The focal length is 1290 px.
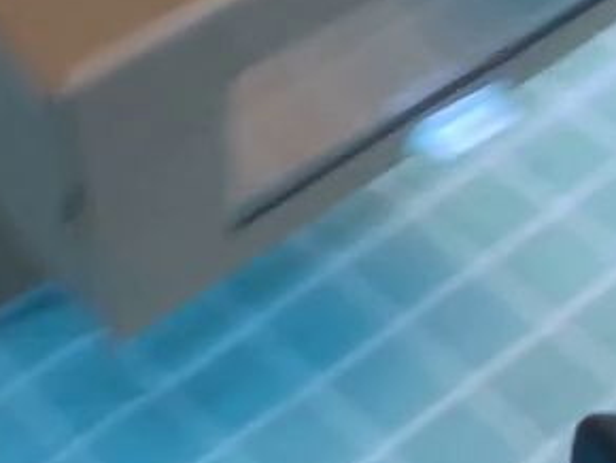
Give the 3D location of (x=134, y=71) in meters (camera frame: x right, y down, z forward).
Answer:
(-0.039, -0.037, 0.292)

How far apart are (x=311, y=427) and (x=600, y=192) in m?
0.17

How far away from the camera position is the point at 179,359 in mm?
526

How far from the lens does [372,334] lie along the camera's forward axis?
0.53 m

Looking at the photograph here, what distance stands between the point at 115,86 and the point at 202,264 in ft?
0.31

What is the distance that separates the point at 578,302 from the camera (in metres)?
0.53

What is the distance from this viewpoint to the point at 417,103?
42.2 centimetres

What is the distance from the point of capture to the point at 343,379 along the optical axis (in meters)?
0.52

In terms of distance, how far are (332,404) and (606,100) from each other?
19.7cm

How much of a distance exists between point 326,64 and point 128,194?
0.339ft

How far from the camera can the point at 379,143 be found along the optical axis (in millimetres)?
411

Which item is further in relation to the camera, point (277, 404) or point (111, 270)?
point (277, 404)

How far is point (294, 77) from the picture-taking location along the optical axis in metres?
0.40

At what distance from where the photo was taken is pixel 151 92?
0.990 feet

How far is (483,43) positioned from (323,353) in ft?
0.51

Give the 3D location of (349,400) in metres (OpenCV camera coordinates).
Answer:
(0.016, 0.066, 0.510)

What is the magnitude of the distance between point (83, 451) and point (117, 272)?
0.572ft

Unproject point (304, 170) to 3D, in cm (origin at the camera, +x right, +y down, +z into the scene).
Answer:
(-0.1, -1.9, 40.1)

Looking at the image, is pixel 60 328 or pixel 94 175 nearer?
pixel 94 175

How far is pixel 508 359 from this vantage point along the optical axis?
51.8 cm

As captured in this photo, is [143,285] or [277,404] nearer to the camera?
[143,285]
